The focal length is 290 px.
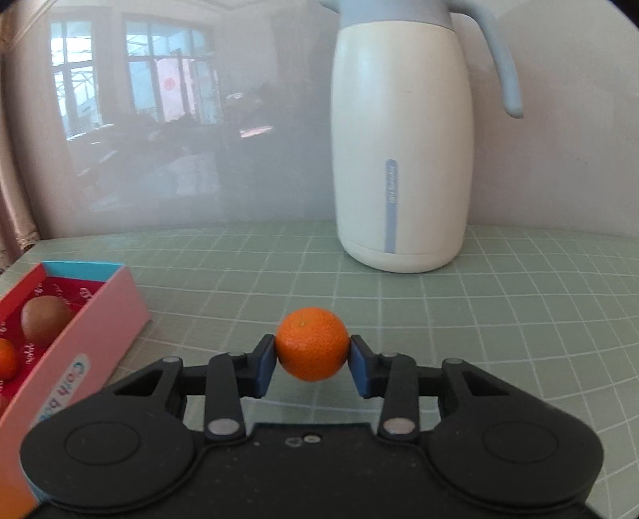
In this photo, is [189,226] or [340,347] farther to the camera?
[189,226]

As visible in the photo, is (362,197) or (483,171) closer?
(362,197)

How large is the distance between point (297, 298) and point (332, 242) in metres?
0.092

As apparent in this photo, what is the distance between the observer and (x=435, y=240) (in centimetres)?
23.0

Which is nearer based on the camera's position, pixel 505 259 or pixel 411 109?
pixel 411 109

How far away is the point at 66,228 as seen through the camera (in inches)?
18.94

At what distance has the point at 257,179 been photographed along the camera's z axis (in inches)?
14.22

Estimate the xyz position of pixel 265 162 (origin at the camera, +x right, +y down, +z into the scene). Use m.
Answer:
(-0.058, -0.134, 0.347)

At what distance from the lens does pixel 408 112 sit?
0.591 feet

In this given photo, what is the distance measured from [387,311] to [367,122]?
142 millimetres

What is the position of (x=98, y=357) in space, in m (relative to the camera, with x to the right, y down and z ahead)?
(-0.155, 0.062, 0.167)

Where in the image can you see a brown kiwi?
(44, 325)

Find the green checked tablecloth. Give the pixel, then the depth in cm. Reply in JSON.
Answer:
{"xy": [479, 319], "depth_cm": 19.5}

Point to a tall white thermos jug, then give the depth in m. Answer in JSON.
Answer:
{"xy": [401, 160], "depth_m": 0.197}

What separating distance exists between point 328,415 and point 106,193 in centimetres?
50.3

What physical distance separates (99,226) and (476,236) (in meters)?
0.611

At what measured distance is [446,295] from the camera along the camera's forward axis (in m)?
0.222

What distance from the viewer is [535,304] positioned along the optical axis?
19.6 centimetres

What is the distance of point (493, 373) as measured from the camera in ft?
0.514

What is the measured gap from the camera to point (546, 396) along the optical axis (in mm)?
131

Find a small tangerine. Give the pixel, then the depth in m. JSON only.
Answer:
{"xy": [312, 343], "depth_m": 0.114}
